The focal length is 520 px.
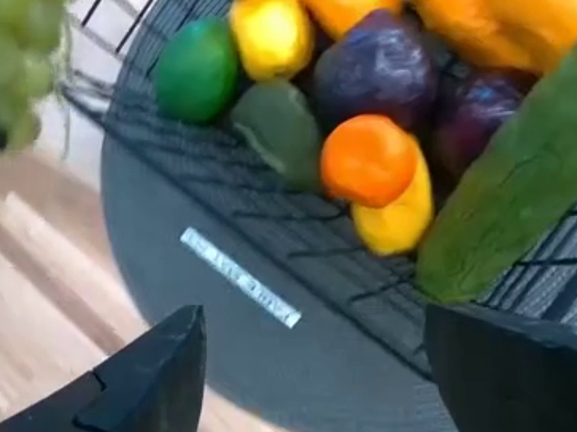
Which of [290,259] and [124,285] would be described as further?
[124,285]

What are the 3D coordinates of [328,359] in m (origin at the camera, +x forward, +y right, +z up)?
(0.301, 0.023, -0.085)

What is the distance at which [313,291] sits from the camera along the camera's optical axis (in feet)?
1.018

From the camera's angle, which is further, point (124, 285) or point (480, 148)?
point (124, 285)

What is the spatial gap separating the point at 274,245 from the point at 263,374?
80 mm

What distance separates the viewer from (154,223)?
0.354m

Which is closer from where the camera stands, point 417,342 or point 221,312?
point 417,342

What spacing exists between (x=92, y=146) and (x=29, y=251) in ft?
0.309

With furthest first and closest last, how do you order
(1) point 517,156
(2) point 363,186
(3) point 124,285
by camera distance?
1. (3) point 124,285
2. (2) point 363,186
3. (1) point 517,156

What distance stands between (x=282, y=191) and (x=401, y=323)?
0.109m

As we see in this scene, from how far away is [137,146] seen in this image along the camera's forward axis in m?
0.370

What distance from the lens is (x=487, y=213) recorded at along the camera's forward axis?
224mm

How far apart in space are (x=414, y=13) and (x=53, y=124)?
279 mm

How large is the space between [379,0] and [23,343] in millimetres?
337

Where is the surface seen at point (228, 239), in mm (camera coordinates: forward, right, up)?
(335, -40, -15)

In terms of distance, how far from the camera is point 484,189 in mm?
225

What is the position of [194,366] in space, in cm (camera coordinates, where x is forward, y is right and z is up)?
(9.2, -1.7, -2.7)

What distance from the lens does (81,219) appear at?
375 millimetres

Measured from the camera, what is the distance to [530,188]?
207mm

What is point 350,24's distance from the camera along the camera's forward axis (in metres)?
0.296

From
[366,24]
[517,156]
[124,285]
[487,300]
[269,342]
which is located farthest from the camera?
[124,285]

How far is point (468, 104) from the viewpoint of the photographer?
250mm

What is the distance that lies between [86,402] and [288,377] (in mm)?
256
